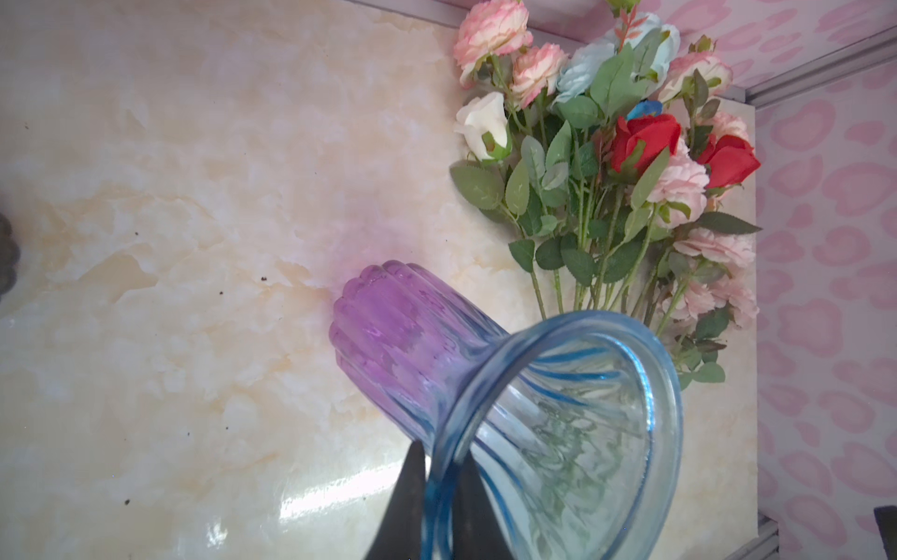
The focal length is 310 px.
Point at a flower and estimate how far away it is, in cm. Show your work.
Location: (481, 117)
Endpoints: (454, 130), (506, 124)
Size in pixels = √((506 - 454)² + (130 - 124)²) = 52 px
True size ≈ 4.9 cm
Distance from the camera = focal length × true size / size in pixels = 310 × 4.9 / 52 = 29.2 cm
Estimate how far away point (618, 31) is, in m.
0.30
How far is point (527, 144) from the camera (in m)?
0.30
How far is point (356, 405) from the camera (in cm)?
28.6
